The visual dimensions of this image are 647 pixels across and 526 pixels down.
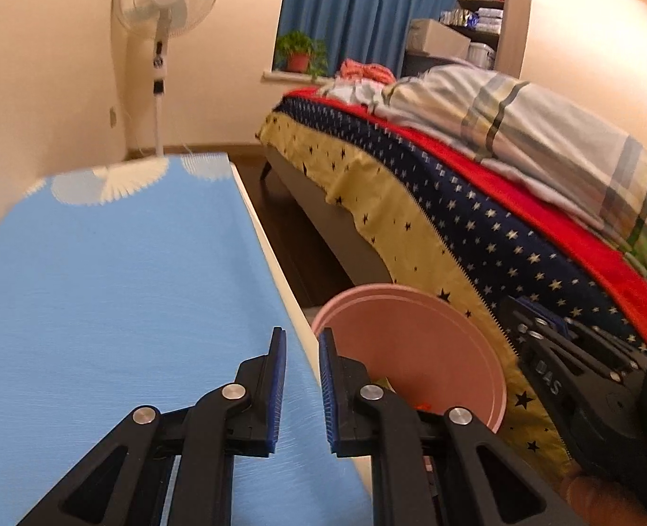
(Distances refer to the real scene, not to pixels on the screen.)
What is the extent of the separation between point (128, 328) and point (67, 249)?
18.2 centimetres

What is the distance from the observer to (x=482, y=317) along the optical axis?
34.1 cm

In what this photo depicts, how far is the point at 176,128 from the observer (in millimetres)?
1285

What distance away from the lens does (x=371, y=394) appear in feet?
0.25

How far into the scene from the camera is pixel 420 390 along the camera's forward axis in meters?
0.42

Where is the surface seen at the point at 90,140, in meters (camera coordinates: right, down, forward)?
(-0.797, -0.431, 0.702)

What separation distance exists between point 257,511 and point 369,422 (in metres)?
0.14

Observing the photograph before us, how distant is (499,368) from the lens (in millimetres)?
300

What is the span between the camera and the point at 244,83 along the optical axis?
4.271 ft

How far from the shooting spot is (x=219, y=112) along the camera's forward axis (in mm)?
1346

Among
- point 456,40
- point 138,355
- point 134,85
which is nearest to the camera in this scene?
point 138,355

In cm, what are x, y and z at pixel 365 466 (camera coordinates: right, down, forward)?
(3.1, 14.0, 16.5)

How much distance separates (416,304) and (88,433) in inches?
15.86

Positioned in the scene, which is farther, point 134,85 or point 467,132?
point 134,85

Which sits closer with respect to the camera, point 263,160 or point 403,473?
point 403,473

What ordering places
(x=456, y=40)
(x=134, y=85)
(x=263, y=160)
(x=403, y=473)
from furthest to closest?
(x=456, y=40) > (x=263, y=160) > (x=134, y=85) > (x=403, y=473)

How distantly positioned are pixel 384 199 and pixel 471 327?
0.27 metres

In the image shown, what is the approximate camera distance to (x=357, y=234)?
23.85 inches

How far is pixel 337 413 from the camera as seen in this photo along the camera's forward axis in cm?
7.3

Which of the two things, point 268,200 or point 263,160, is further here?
point 263,160

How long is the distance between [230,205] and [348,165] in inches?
10.90

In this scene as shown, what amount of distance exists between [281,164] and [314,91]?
0.30 metres

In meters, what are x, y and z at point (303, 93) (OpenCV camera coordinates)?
(-0.060, -0.588, 0.890)
